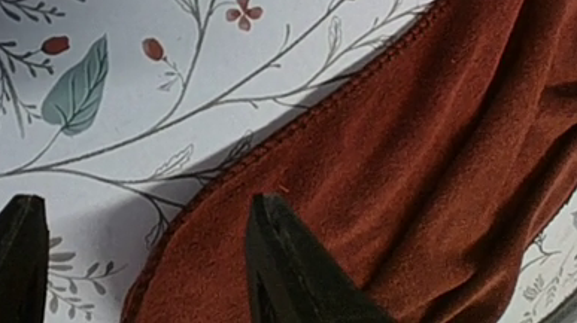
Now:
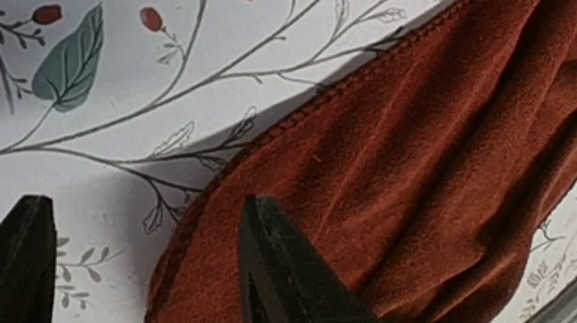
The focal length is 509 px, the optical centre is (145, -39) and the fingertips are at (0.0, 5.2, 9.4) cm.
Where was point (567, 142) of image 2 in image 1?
[557, 161]
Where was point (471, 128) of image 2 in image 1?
[455, 149]
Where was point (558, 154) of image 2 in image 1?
[548, 173]
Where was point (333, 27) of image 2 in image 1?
[326, 54]
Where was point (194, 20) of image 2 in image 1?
[193, 49]
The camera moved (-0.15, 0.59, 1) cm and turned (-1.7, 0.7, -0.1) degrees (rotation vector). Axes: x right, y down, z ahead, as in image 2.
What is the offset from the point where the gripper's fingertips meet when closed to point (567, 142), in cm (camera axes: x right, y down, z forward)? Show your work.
Match in image 1: (557, 161)
Lens distortion: too large to triangulate
Depth by eye ~ 19.3 cm
Right of the camera ~ 22.3 cm
Down from the camera ~ 9.6 cm
From the fingertips = (right, down, depth) - fingertips = (22.3, 9.6, 19.3) - (0.0, 5.2, 9.4) = (22.3, 4.4, 9.9) cm
Between the fingers? no
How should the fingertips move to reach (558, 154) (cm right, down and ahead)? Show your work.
Match in image 1: (548, 173)
Lens distortion: too large to triangulate
Depth by eye ~ 19.1 cm
Right of the camera ~ 21.5 cm
Down from the camera ~ 10.0 cm
From the fingertips = (right, down, depth) - fingertips = (21.5, 10.0, 19.1) - (0.0, 5.2, 9.4) = (21.5, 4.8, 9.7) cm
Between the fingers? no
